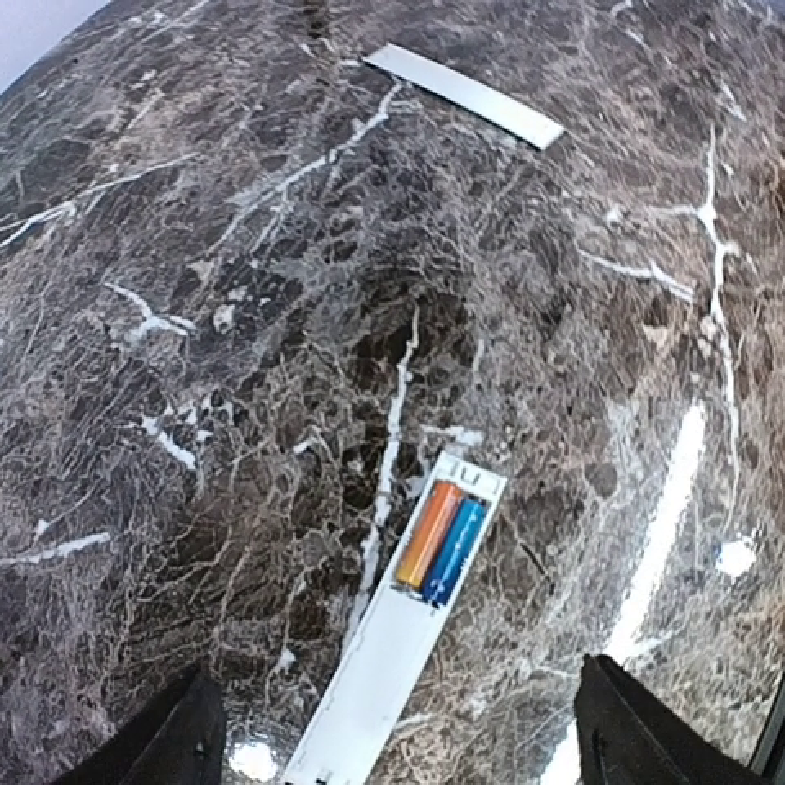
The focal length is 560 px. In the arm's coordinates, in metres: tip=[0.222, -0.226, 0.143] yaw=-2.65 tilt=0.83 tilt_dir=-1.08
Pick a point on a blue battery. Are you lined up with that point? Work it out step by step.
Blue battery: pixel (440, 581)
Spot straight below the gripper: (403, 658)
Error right in the picture ≈ 0.015 m
Error up in the picture ≈ 0.030 m
Picture right, in the arm's axes = (cos(yaw), sin(yaw)) = (cos(-2.65), sin(-2.65)) = (-0.882, -0.472)
Picture up, in the arm's axes = (-sin(yaw), cos(yaw)) = (0.472, -0.882)
Move = error right × picture right + error up × picture up = 0.015 × (-0.882, -0.472) + 0.030 × (0.472, -0.882) = (0.001, -0.034) m
Target = tip + move = (0.222, -0.226) + (0.001, -0.034) = (0.223, -0.260) m
Distance to move = √(0.001² + (-0.034)²) = 0.034 m
Lined up (within 0.02 m)? 0.034 ≥ 0.02, so no
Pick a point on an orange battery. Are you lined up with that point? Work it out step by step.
Orange battery: pixel (447, 497)
Spot straight below the gripper: (403, 658)
Error right in the picture ≈ 0.018 m
Error up in the picture ≈ 0.062 m
Picture right, in the arm's axes = (cos(yaw), sin(yaw)) = (cos(-2.65), sin(-2.65)) = (-0.882, -0.472)
Picture up, in the arm's axes = (-sin(yaw), cos(yaw)) = (0.472, -0.882)
Move = error right × picture right + error up × picture up = 0.018 × (-0.882, -0.472) + 0.062 × (0.472, -0.882) = (0.013, -0.063) m
Target = tip + move = (0.222, -0.226) + (0.013, -0.063) = (0.235, -0.289) m
Distance to move = √(0.013² + (-0.063)²) = 0.064 m
Lined up (within 0.02 m)? 0.064 ≥ 0.02, so no
